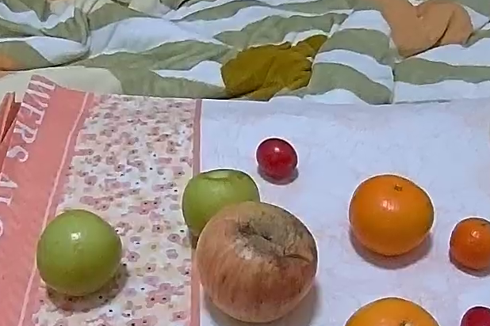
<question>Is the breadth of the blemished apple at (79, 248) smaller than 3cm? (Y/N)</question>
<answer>N</answer>
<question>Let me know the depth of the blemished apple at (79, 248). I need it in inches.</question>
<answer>14in, roughly.</answer>
